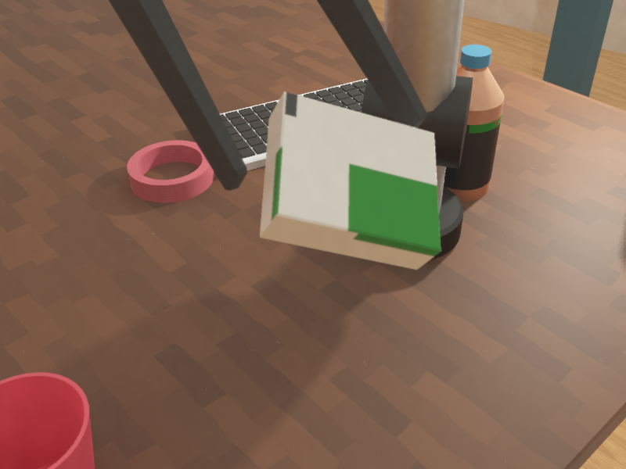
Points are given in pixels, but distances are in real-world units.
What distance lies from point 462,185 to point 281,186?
0.51 m

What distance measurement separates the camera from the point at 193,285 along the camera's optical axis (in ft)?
2.17

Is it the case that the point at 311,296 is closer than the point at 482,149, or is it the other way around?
the point at 311,296

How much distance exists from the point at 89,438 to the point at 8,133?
0.59 meters

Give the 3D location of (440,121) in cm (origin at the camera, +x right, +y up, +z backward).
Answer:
(11.1, 9.8, -59.4)

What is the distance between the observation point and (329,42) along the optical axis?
1119 millimetres

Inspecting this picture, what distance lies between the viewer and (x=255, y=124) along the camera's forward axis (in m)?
0.88

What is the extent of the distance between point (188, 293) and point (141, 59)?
56.4 centimetres

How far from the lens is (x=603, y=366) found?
57.3 cm

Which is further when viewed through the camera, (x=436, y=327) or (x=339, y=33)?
(x=436, y=327)

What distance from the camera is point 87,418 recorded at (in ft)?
1.44

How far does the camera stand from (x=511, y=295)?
0.64 m

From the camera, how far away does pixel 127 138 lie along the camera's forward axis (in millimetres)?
887

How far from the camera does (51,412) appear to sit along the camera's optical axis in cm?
48.3

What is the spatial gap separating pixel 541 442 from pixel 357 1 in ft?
1.18

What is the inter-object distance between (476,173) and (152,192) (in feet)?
1.18

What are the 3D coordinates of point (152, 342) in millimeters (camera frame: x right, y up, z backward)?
(-142, -96, -605)

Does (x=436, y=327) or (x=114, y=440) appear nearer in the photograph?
(x=114, y=440)

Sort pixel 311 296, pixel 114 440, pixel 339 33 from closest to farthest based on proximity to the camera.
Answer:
pixel 339 33
pixel 114 440
pixel 311 296

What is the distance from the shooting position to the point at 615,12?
298.6 centimetres

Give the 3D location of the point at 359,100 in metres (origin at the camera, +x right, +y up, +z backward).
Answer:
(0.063, 0.181, -0.921)

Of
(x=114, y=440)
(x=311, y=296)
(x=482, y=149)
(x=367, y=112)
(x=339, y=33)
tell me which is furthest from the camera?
(x=482, y=149)

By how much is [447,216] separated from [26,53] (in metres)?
0.78
